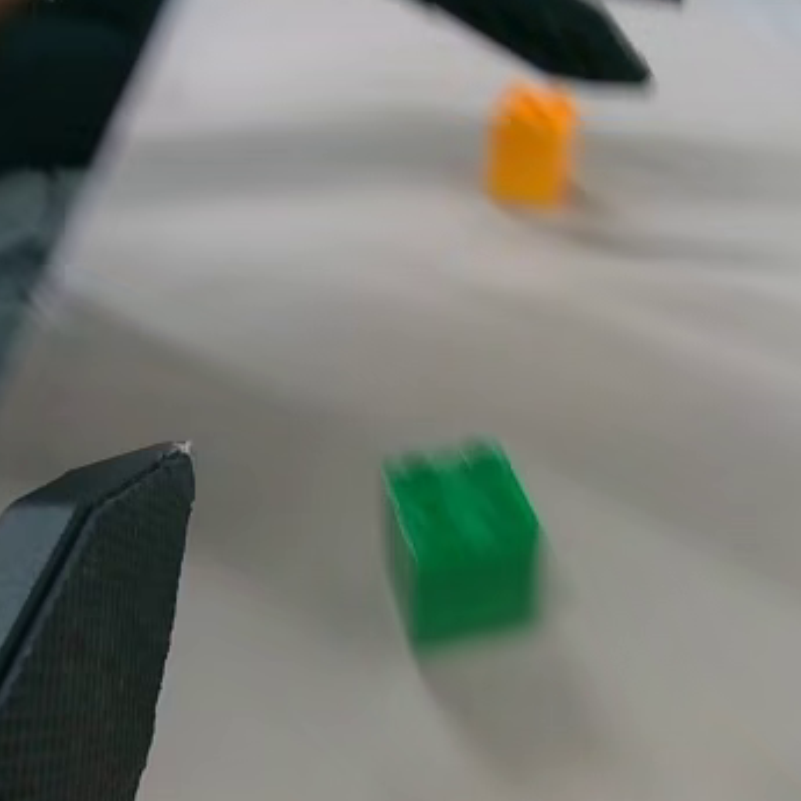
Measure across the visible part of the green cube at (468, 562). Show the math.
Actual span ≈ 4.6 cm
Edges: (442, 452), (486, 634)
Apparent span = √((486 − 442)² + (634 − 452)²) = 187 px
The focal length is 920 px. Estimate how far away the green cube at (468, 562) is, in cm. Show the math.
Distance from the camera = focal length × actual span ÷ apparent span = 920 × 4.6 ÷ 187 = 22.6 cm
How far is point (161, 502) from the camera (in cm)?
9.1
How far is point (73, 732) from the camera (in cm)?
6.8
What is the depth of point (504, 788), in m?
0.193
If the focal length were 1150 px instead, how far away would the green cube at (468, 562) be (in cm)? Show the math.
Distance from the camera = focal length × actual span ÷ apparent span = 1150 × 4.6 ÷ 187 = 28.3 cm
